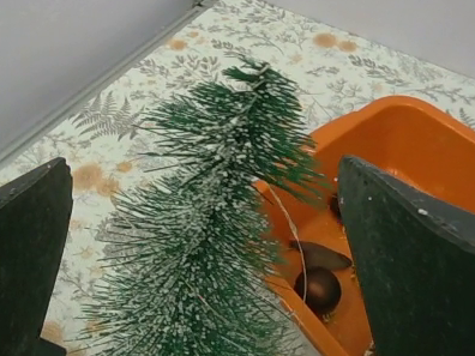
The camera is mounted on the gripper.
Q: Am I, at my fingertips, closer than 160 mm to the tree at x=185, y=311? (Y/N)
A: Y
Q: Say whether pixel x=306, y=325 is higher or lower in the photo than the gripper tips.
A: lower
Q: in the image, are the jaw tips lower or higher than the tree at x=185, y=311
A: higher
